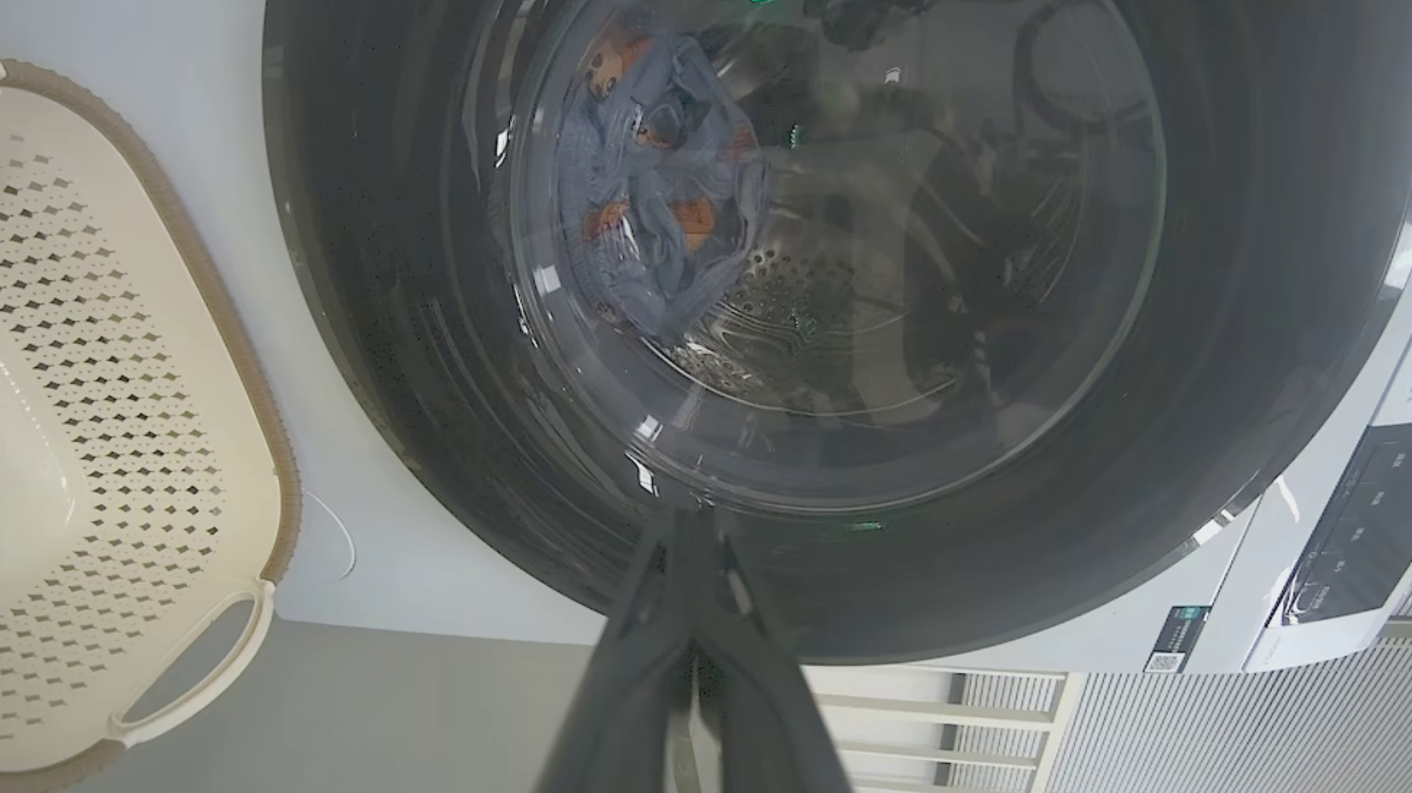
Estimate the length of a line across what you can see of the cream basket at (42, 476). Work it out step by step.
Real size ~ 30.4 cm
Edges: (42, 70), (42, 792)
Apparent size = 792 - 70 = 722 px
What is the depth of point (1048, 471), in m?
0.345
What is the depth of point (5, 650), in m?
0.347
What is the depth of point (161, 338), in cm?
37.8
